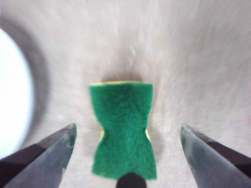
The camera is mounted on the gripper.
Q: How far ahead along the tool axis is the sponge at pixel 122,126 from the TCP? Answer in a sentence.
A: The approach-axis offset between the TCP and the sponge at pixel 122,126 is 3.8 centimetres.
